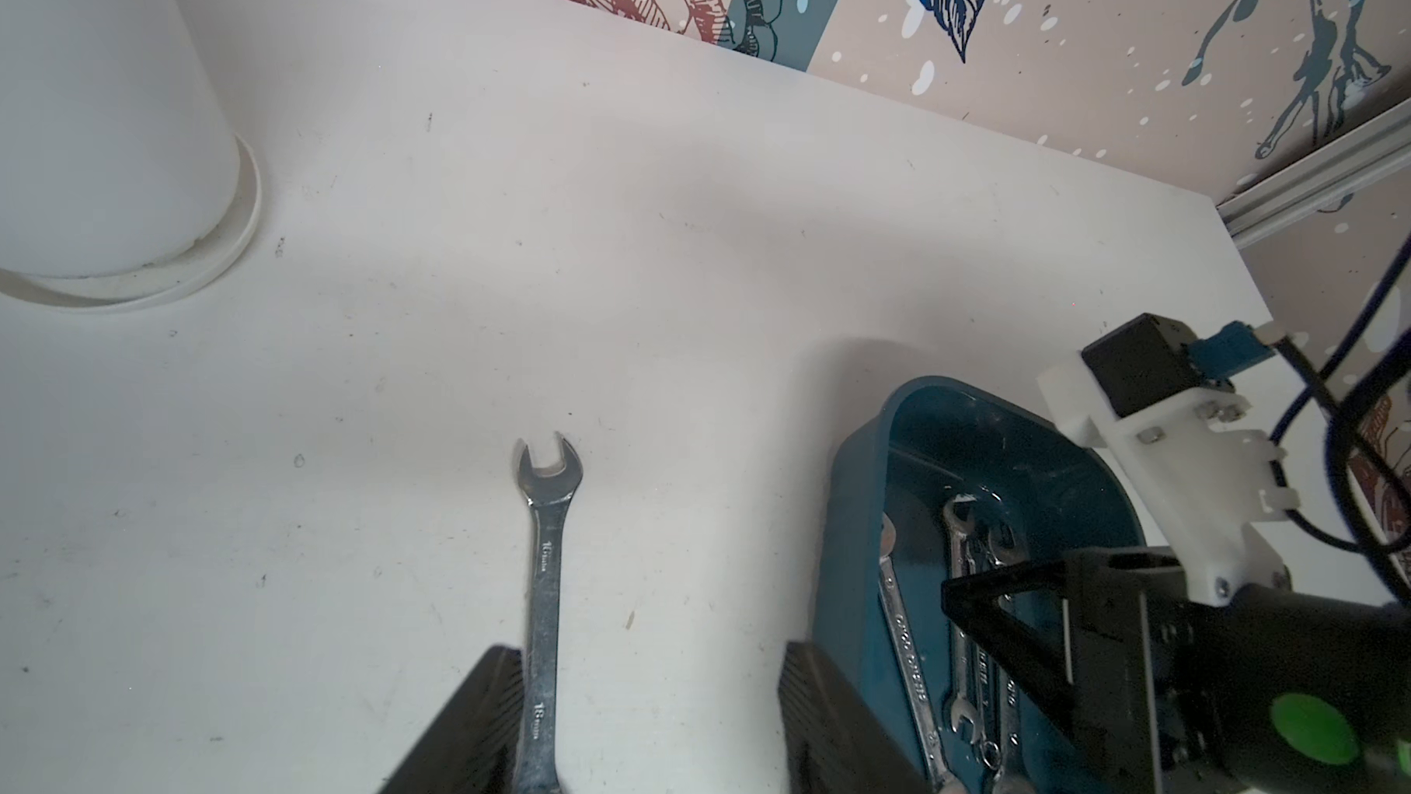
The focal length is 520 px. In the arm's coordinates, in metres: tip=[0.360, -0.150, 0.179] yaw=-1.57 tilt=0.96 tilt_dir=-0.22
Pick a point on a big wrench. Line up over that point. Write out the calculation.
Big wrench: pixel (1009, 790)
Going straight down, the gripper lands at: (549, 650)
Error right in the picture ≈ 0.238 m
Error up in the picture ≈ -0.062 m
Picture right, in the arm's axes = (cos(yaw), sin(yaw)) = (cos(-1.57), sin(-1.57)) = (0.001, -1.000)
Picture up, in the arm's axes = (-sin(yaw), cos(yaw)) = (1.000, 0.001)
Move = error right × picture right + error up × picture up = 0.238 × (0.001, -1.000) + (-0.062) × (1.000, 0.001) = (-0.062, -0.238) m
Target = tip + move = (0.360, -0.150) + (-0.062, -0.238) = (0.298, -0.388) m
Length of the move = √((-0.062)² + (-0.238)²) = 0.246 m
Lined up already (within 0.02 m)? 0.246 ≥ 0.02, so no
